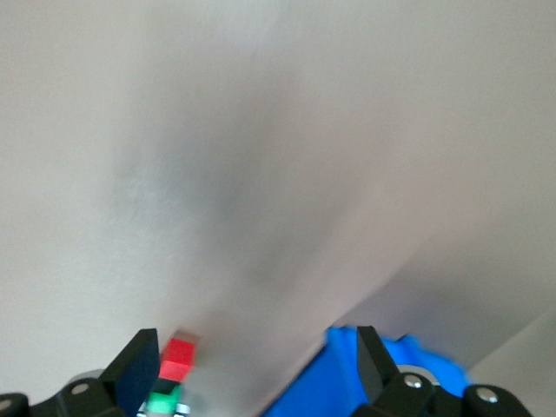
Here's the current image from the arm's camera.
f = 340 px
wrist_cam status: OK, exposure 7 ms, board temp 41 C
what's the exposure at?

The exposure is 7 ms.

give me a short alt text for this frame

Gripper over a shiny pale surface

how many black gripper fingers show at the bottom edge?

Two

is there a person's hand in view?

No, there's no hand in view.

Tell the distance of the fingers tips to the red cube seen at (180, 356). Use a full sentence.

Measured at the fingertips, my distance to the red cube seen at (180, 356) is 34.1 centimeters.

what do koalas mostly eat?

Koalas mostly eat eucalyptus leaves.

